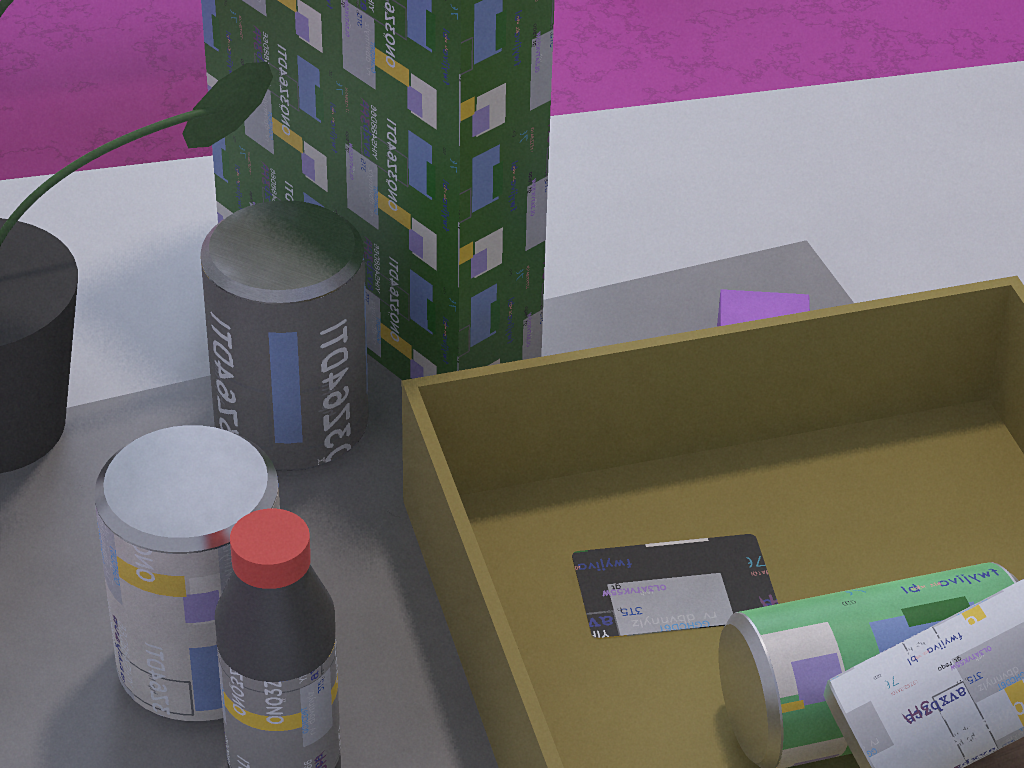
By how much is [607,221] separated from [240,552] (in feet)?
1.452

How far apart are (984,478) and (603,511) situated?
7.21 inches

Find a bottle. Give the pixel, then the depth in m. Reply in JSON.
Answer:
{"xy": [277, 649], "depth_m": 0.921}

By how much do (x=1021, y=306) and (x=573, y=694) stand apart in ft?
0.944

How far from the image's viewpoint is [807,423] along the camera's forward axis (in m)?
1.159

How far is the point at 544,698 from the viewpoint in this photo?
3.388 ft

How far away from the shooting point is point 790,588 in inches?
42.70

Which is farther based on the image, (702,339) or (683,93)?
(683,93)

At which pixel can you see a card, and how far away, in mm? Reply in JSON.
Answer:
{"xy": [671, 585], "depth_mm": 1083}

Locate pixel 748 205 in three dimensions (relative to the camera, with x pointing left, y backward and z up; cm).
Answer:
(-12.8, -130.5, 9.7)

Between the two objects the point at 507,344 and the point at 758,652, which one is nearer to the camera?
the point at 758,652

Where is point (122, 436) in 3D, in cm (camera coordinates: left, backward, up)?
(18.7, -115.6, -2.5)

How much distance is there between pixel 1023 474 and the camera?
114.4cm

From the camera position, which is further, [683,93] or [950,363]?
[683,93]

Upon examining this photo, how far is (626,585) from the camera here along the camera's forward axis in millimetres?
1083

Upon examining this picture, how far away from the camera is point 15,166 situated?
2430mm

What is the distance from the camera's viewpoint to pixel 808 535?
111.0cm

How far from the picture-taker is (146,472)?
3.208 ft

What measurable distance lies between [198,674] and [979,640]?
0.319 meters
